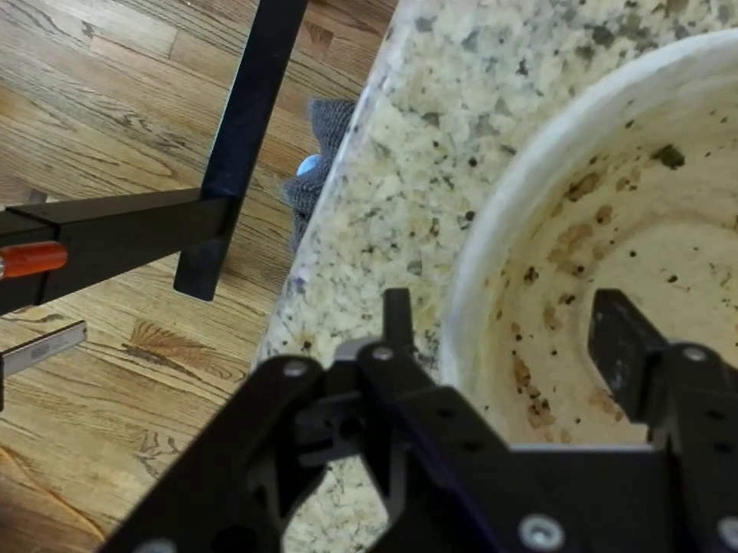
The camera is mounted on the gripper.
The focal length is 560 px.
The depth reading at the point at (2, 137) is 120.1 cm.
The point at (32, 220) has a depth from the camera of 51.2 cm.
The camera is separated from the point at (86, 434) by 131.6 cm.
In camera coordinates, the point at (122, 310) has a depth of 125.5 cm.
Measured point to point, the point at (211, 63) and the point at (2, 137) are 45.7 cm apart.
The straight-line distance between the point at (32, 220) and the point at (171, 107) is 72.7 cm.
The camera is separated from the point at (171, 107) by 116.9 cm.
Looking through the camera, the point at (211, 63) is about 114.7 cm away.
